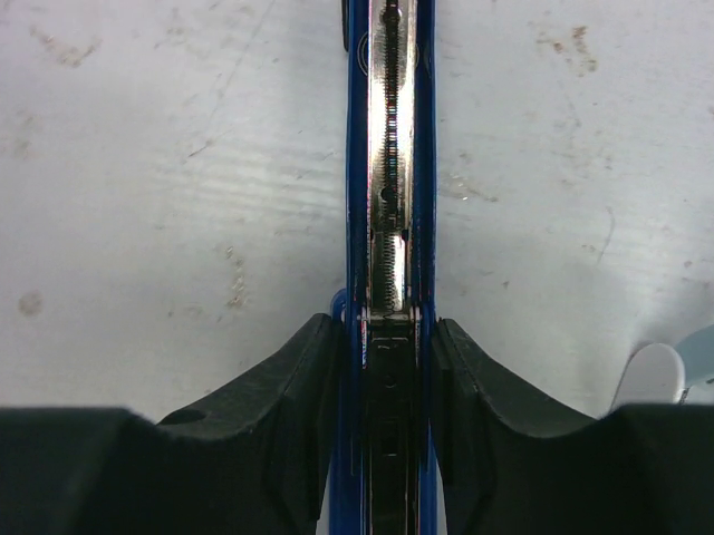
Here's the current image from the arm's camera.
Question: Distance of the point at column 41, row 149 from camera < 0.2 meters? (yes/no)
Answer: yes

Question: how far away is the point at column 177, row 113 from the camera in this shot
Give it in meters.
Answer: The depth is 0.151 meters.

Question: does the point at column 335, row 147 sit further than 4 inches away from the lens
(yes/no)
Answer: yes

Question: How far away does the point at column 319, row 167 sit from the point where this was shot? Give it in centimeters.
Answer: Approximately 15.3 centimeters.

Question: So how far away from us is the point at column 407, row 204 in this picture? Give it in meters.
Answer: Its depth is about 0.127 meters.

